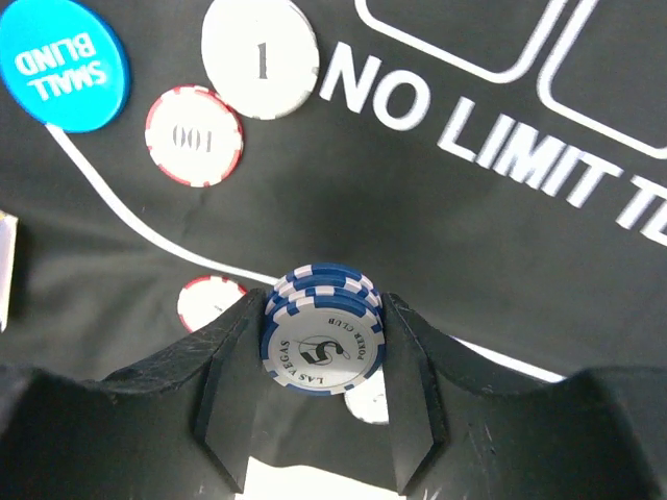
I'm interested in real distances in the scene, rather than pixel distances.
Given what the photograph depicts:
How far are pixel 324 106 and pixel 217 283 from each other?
100mm

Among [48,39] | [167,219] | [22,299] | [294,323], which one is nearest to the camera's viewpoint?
[294,323]

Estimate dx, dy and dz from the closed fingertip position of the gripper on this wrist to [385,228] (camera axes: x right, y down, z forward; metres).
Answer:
(0.028, -0.028, 0.041)

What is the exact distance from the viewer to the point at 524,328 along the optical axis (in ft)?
0.696

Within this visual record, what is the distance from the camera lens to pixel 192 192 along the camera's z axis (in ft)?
0.609

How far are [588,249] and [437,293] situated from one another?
2.86 inches

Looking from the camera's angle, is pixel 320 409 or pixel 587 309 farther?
pixel 320 409

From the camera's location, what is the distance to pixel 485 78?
16.1 cm

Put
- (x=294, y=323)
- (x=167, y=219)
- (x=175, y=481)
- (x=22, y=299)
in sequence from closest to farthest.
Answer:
(x=175, y=481) → (x=294, y=323) → (x=167, y=219) → (x=22, y=299)

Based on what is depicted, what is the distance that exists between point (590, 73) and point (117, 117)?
192 mm

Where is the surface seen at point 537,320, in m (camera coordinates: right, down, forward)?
(0.106, 0.037, 0.210)

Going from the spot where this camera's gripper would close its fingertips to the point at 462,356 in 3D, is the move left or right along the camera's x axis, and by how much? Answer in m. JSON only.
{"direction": "right", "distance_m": 0.031}

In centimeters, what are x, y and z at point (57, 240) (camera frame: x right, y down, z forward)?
(-13.4, -0.4, 19.9)

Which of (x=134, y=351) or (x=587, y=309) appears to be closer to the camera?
(x=587, y=309)

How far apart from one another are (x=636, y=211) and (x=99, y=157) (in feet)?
0.790

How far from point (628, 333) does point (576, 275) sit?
50mm

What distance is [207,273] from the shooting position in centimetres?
20.4

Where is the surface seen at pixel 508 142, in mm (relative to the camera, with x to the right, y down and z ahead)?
(74, -45, 171)

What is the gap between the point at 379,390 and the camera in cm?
22.7

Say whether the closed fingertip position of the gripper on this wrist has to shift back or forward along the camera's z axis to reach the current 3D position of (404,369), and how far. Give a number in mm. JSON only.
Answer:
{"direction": "back", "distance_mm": 51}

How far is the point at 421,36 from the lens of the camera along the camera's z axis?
155 millimetres

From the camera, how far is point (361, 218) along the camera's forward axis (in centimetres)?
18.8

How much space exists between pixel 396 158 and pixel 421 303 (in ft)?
0.248

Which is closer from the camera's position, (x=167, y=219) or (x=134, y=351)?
(x=167, y=219)

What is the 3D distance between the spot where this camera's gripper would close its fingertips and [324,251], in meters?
0.050

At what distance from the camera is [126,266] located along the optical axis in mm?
204

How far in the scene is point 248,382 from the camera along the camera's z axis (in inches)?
4.49
